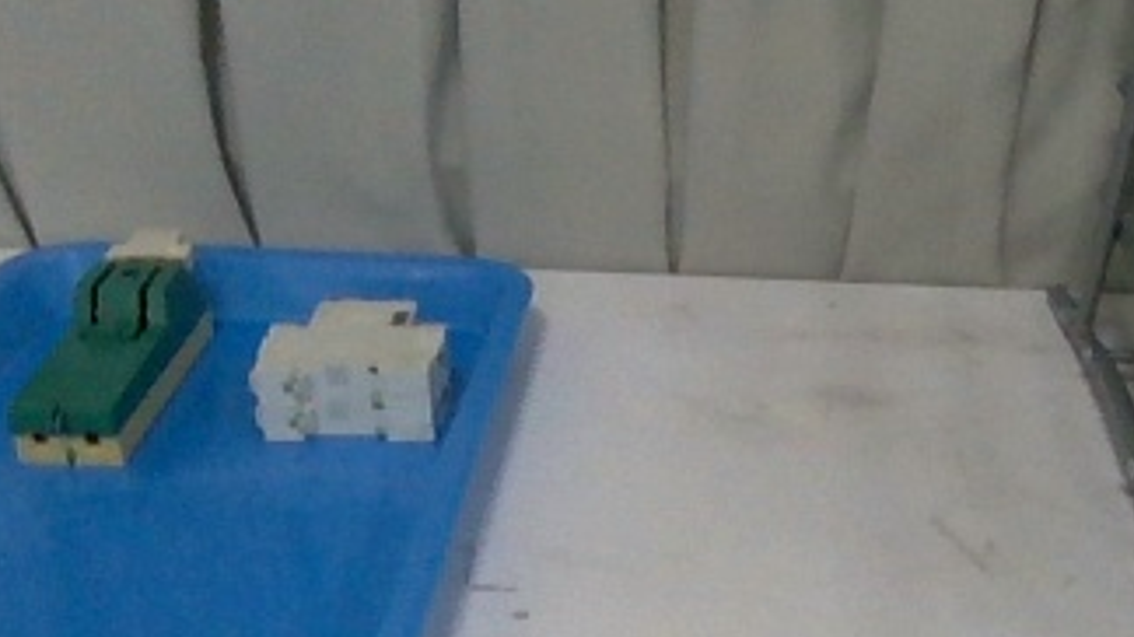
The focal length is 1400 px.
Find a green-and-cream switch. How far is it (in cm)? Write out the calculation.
Position in the image: (106, 362)
Endpoints: (67, 330), (174, 390)
Apparent size = sqrt((174 - 67)^2 + (390 - 330)^2) = 123 px
Real size: about 5.3 cm
Distance from the camera = focal length * real size / apparent size = 1400 * 5.3 / 123 = 60.3 cm
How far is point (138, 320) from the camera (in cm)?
62.3
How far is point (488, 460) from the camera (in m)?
0.599
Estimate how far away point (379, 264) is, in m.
0.699
